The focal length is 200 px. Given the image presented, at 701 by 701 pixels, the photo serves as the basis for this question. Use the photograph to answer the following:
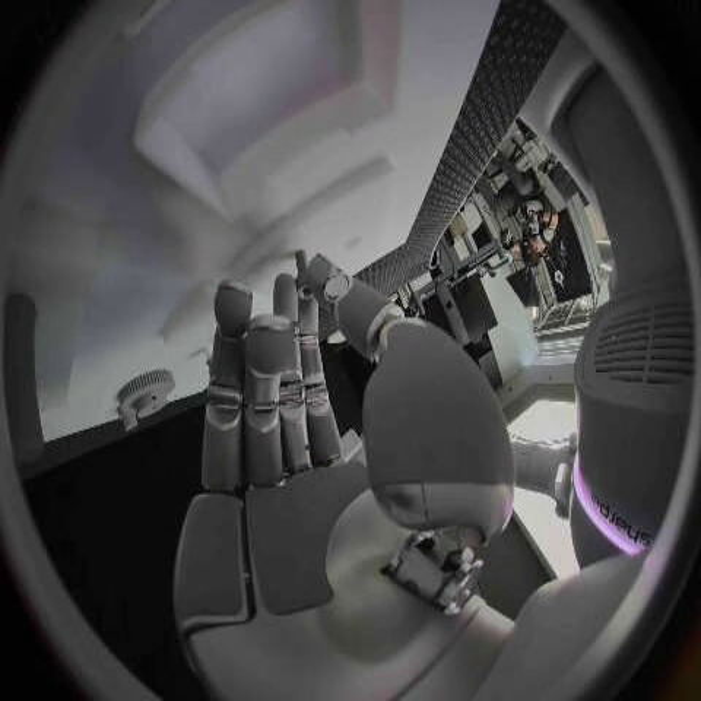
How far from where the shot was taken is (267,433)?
0.08 metres

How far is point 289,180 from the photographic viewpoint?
74mm

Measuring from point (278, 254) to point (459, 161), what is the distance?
16.8 centimetres

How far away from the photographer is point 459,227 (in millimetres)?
1049

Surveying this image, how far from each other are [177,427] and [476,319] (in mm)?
1435

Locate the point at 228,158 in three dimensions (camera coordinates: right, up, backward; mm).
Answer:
(-41, 53, -48)

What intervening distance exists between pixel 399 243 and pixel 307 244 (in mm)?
162

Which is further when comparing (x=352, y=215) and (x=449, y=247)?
(x=449, y=247)

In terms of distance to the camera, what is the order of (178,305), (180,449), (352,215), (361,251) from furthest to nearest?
(180,449) > (361,251) > (352,215) > (178,305)

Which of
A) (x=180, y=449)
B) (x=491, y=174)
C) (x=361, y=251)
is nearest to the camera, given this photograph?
(x=361, y=251)

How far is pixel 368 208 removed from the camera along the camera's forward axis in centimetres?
12.5

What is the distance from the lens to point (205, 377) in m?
0.24

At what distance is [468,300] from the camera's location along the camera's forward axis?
3.574ft

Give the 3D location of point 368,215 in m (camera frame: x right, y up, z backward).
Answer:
(0.018, 0.081, -0.134)

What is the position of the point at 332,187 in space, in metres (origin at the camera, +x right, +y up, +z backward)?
(-0.007, 0.071, -0.092)

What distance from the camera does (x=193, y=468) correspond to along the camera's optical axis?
1.005 ft

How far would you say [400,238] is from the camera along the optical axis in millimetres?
228

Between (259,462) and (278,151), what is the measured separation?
0.332ft

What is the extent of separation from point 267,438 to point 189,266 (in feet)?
0.26

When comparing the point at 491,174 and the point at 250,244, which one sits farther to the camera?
the point at 491,174

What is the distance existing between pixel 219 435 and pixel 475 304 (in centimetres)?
135.3

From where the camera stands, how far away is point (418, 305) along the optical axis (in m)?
1.11
